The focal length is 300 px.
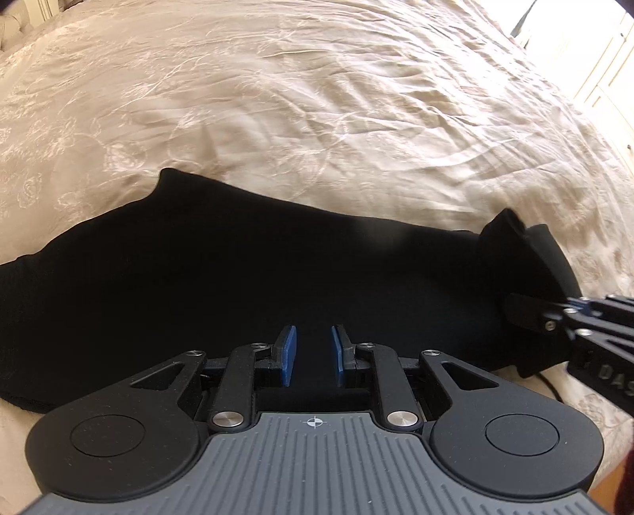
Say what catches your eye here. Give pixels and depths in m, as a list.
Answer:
- bed (317, 118): 0.295 m

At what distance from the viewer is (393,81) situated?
0.348m

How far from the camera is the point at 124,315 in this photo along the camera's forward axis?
0.570ft

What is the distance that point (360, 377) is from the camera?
0.089 m

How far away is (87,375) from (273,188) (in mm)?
221

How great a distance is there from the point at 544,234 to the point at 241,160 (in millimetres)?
260

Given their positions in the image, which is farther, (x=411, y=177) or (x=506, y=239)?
(x=411, y=177)

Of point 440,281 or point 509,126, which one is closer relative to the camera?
point 440,281

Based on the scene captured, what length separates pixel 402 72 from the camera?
36.4cm

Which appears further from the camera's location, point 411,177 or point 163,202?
point 411,177

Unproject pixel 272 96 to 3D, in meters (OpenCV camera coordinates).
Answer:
(-0.051, -0.197, 0.302)

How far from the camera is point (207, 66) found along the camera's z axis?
33.3cm

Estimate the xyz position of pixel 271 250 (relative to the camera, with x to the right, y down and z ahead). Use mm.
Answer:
(-32, -10, 209)

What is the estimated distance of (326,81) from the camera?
1.073 ft

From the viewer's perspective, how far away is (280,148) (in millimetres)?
273

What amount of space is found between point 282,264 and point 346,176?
11.5cm

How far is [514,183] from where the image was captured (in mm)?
286

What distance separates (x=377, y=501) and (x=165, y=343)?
179mm
